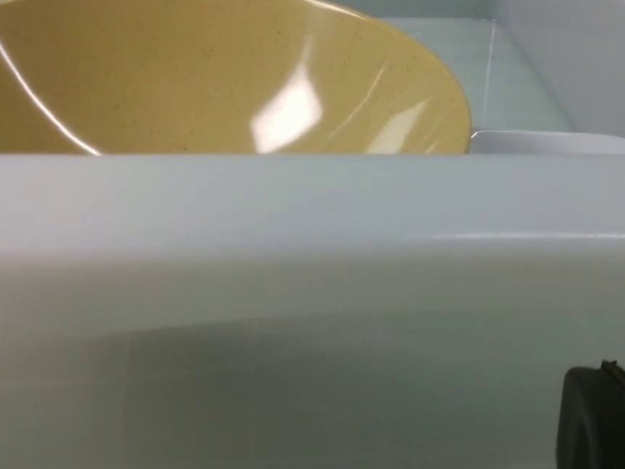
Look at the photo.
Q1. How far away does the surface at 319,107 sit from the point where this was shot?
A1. 33.8 centimeters

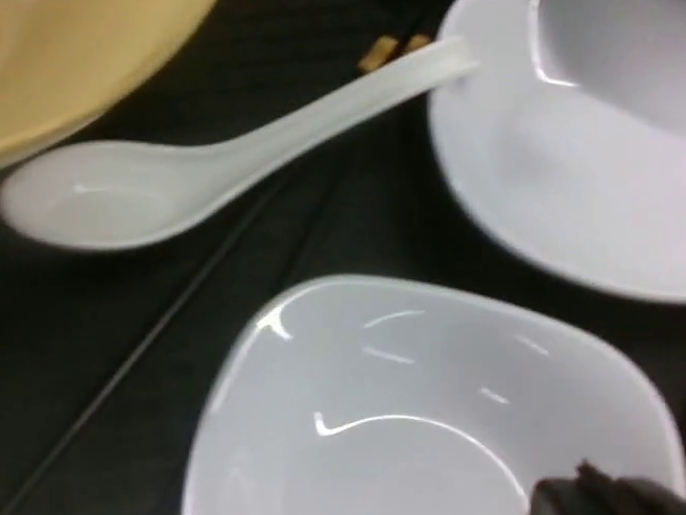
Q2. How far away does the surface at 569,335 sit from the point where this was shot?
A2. 27.0 centimeters

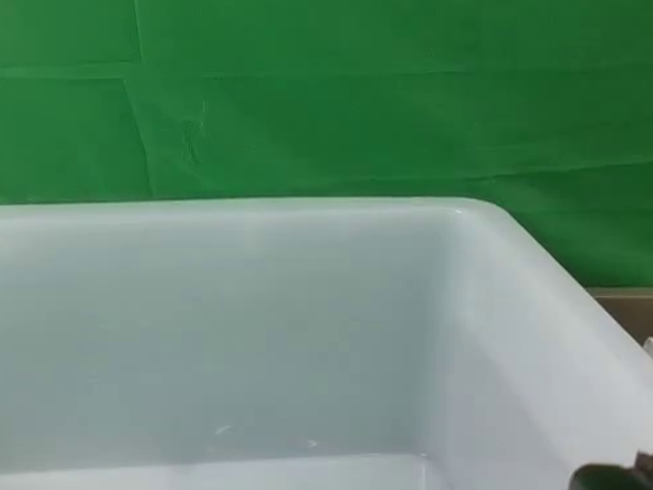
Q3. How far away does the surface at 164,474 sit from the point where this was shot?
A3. 65.0 centimeters

